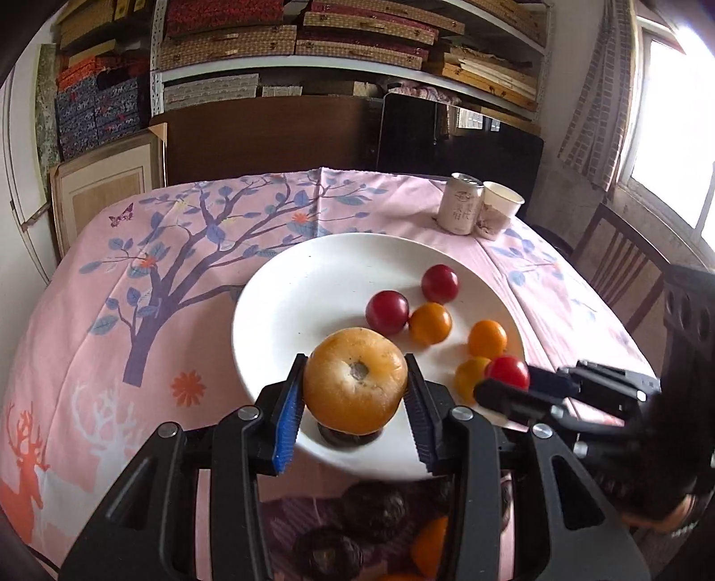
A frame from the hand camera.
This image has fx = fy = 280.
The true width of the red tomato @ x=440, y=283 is 4 cm.
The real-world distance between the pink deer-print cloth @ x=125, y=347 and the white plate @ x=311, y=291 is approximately 20 cm.
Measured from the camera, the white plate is 27 cm away.
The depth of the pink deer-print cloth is 19 cm.
